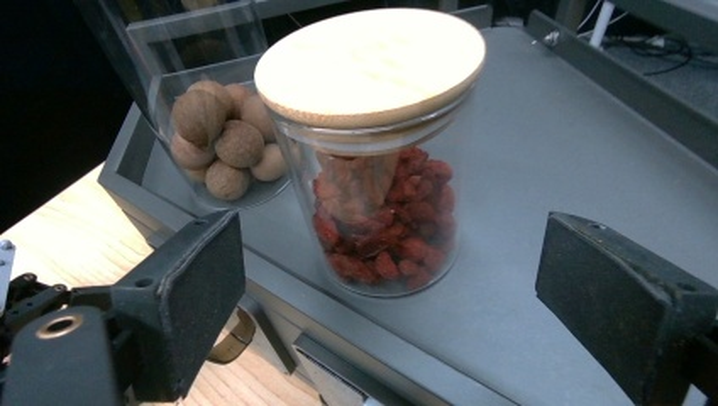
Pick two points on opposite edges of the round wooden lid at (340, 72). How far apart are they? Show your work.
Physical size ≈ 6.3 cm
Opposite edges: (255, 85), (483, 52)
Size in the image = √((483 − 255)² + (85 − 52)²) = 230 px
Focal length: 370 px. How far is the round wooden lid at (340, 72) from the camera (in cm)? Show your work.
Depth = focal length × physical size / size in the image = 370 × 6.3 / 230 = 10.1 cm
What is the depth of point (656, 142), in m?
0.188
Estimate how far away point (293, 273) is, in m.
0.161
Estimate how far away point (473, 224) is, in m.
0.166
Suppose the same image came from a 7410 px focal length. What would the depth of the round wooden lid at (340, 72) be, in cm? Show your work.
Depth = focal length × physical size / size in the image = 7410 × 6.3 / 230 = 203.0 cm
